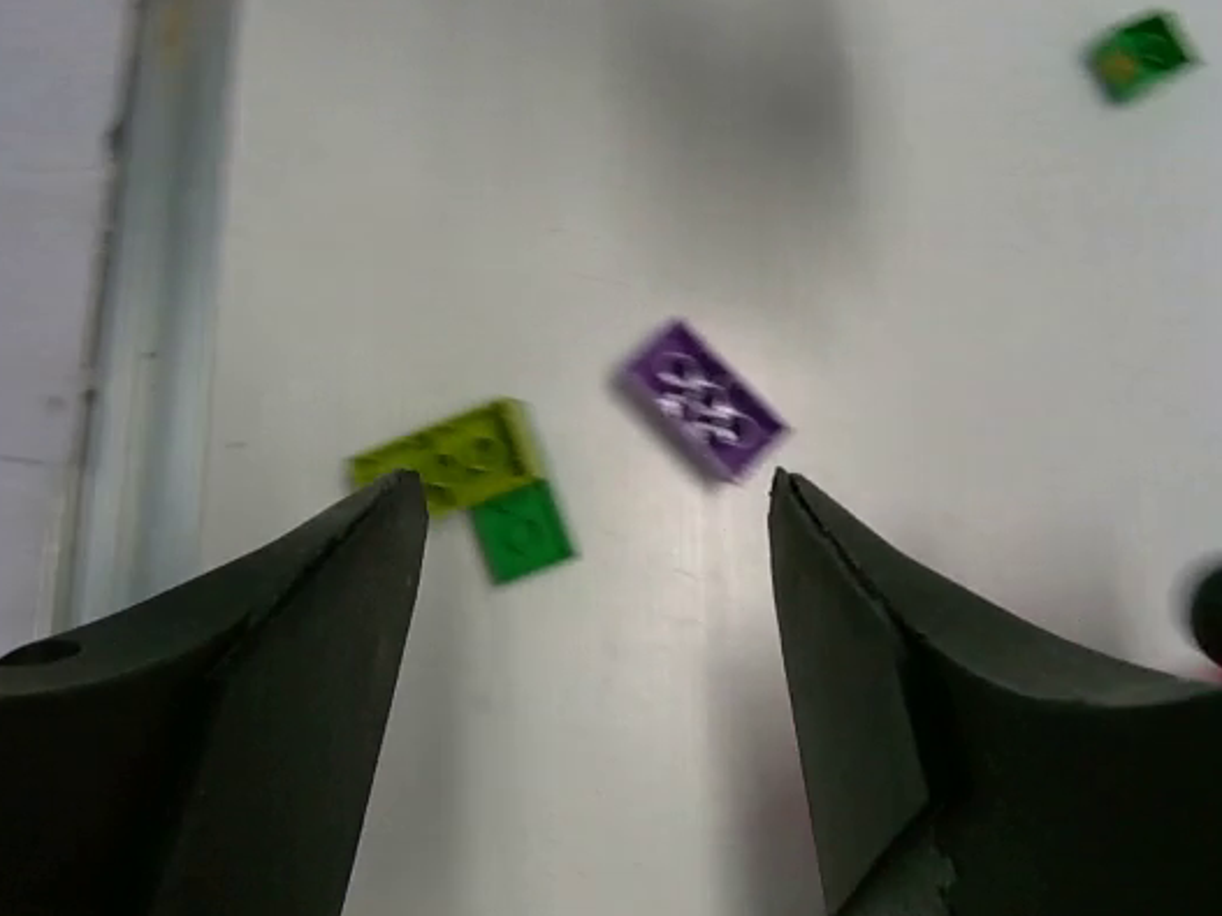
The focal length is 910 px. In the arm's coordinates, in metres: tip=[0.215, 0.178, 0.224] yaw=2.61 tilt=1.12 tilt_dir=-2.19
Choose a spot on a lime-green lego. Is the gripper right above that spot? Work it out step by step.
Lime-green lego: at (476, 455)
Going straight down, the gripper lands at: (526, 556)
Gap right in the image ≈ -0.020 m
Gap up in the image ≈ 0.036 m
Image right, in the arm's axes = (cos(yaw), sin(yaw)) = (cos(2.61), sin(2.61)) = (-0.862, 0.507)
Image up, in the arm's axes = (-sin(yaw), cos(yaw)) = (-0.507, -0.862)
Move = gap right · image right + gap up · image up = -0.020 · (-0.862, 0.507) + 0.036 · (-0.507, -0.862) = (-0.001, -0.041) m
Target = tip + move = (0.215, 0.178) + (-0.001, -0.041) = (0.214, 0.137) m
Distance to move = √((-0.001)² + (-0.041)²) = 0.041 m
Lined up (within 0.02 m)? 0.041 ≥ 0.02, so no
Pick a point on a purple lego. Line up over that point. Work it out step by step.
Purple lego: at (675, 374)
Going straight down, the gripper lands at: (526, 556)
Gap right in the image ≈ 0.056 m
Gap up in the image ≈ 0.071 m
Image right, in the arm's axes = (cos(yaw), sin(yaw)) = (cos(2.61), sin(2.61)) = (-0.862, 0.507)
Image up, in the arm's axes = (-sin(yaw), cos(yaw)) = (-0.507, -0.862)
Move = gap right · image right + gap up · image up = 0.056 · (-0.862, 0.507) + 0.071 · (-0.507, -0.862) = (-0.084, -0.033) m
Target = tip + move = (0.215, 0.178) + (-0.084, -0.033) = (0.131, 0.145) m
Distance to move = √((-0.084)² + (-0.033)²) = 0.090 m
Lined up to begin with (within 0.02 m)? 0.090 ≥ 0.02, so no
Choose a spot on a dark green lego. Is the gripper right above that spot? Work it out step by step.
Dark green lego: at (1146, 49)
Going straight down, the gripper lands at: (526, 556)
Gap right in the image ≈ 0.281 m
Gap up in the image ≈ 0.236 m
Image right, in the arm's axes = (cos(yaw), sin(yaw)) = (cos(2.61), sin(2.61)) = (-0.862, 0.507)
Image up, in the arm's axes = (-sin(yaw), cos(yaw)) = (-0.507, -0.862)
Move = gap right · image right + gap up · image up = 0.281 · (-0.862, 0.507) + 0.236 · (-0.507, -0.862) = (-0.362, -0.061) m
Target = tip + move = (0.215, 0.178) + (-0.362, -0.061) = (-0.147, 0.117) m
Distance to move = √((-0.362)² + (-0.061)²) = 0.367 m
Lined up (within 0.02 m)? 0.367 ≥ 0.02, so no
